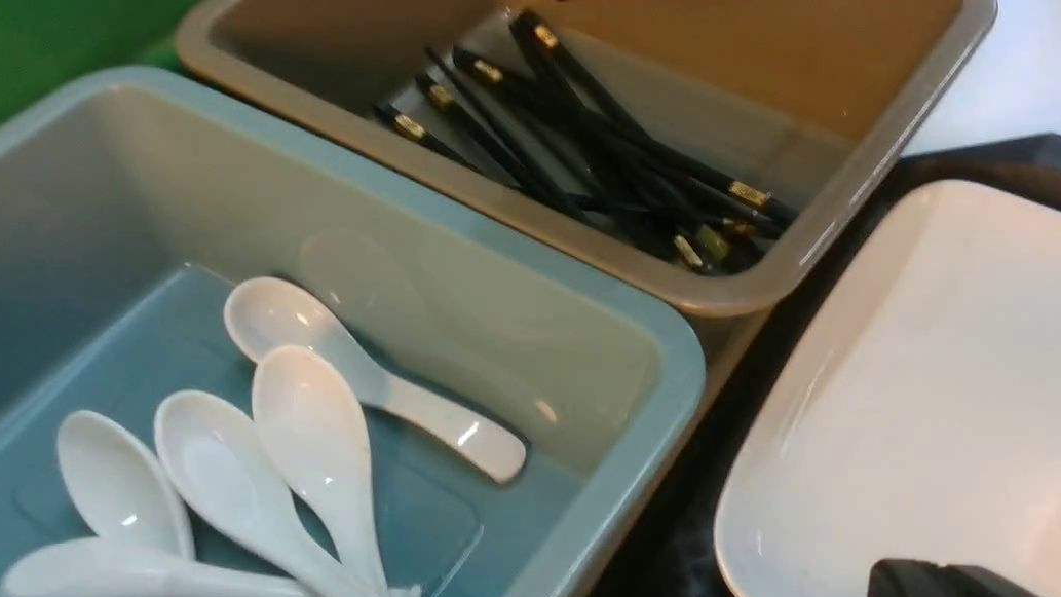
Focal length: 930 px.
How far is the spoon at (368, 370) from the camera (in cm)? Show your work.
Physical span ~ 13.9 cm
Endpoints: (227, 299), (525, 449)
Span in the image = sqrt((525 - 227)**2 + (449 - 299)**2) = 334 px
Depth = focal length * physical span / span in the image = 930 * 13.9 / 334 = 38.7 cm
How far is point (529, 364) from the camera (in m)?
0.349
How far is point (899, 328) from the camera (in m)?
0.388
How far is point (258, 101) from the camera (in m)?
0.368
